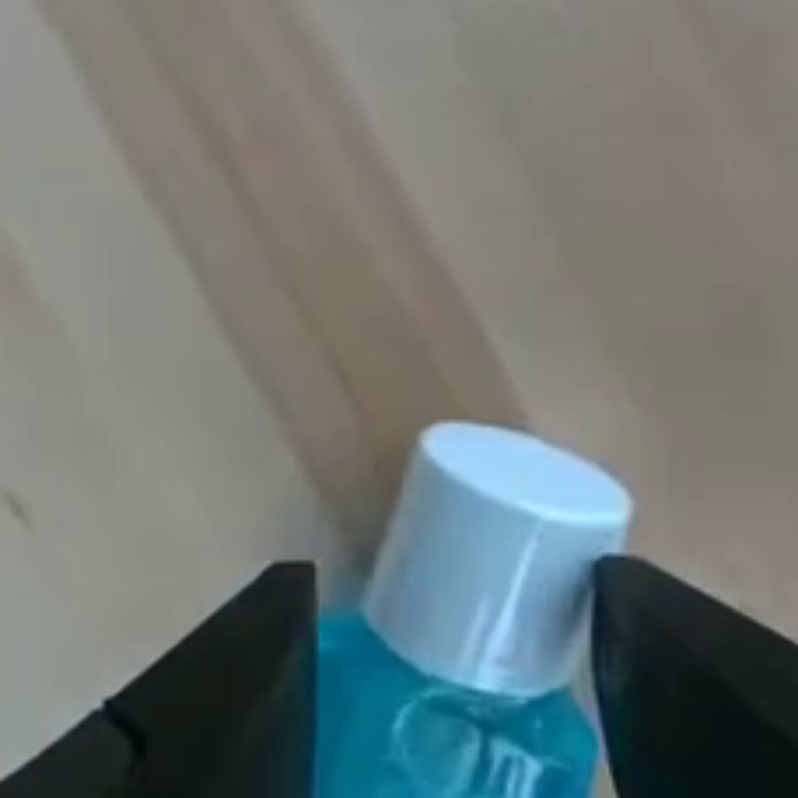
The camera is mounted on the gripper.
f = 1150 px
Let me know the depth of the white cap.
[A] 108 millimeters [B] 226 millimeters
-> [A]
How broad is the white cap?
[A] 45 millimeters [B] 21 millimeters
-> [B]
